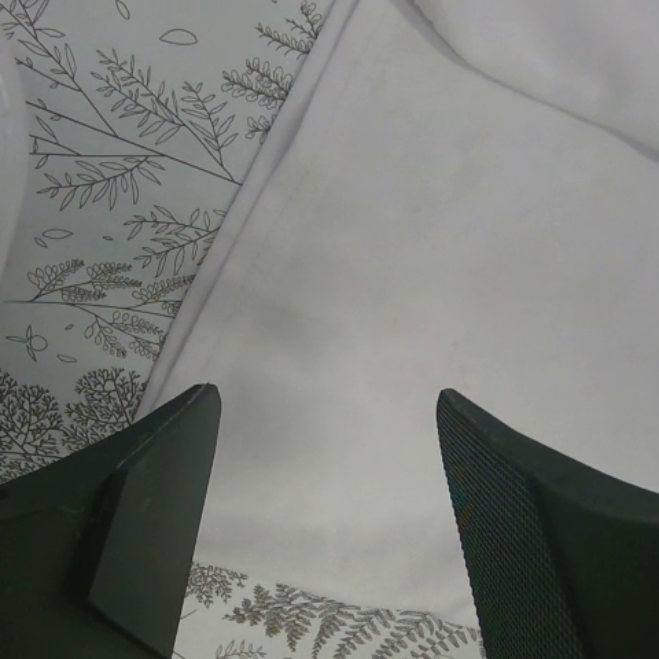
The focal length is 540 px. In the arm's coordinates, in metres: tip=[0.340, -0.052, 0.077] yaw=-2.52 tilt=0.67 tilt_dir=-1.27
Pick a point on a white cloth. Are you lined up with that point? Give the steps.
White cloth: pixel (446, 232)
Where the gripper would land if it went straight down: (286, 342)
Gap right in the picture: about 0.063 m
Gap up in the picture: about 0.042 m
Picture right, in the arm's axes = (cos(yaw), sin(yaw)) = (cos(-2.52), sin(-2.52)) = (-0.813, -0.582)
Picture up, in the arm's axes = (-sin(yaw), cos(yaw)) = (0.582, -0.813)
Move = gap right * picture right + gap up * picture up = 0.063 * (-0.813, -0.582) + 0.042 * (0.582, -0.813) = (-0.027, -0.071) m
Target = tip + move = (0.340, -0.052) + (-0.027, -0.071) = (0.313, -0.123) m
Distance to move = sqrt((-0.027)^2 + (-0.071)^2) = 0.076 m
Lined up (within 0.02 m)? 0.076 >= 0.02, so no
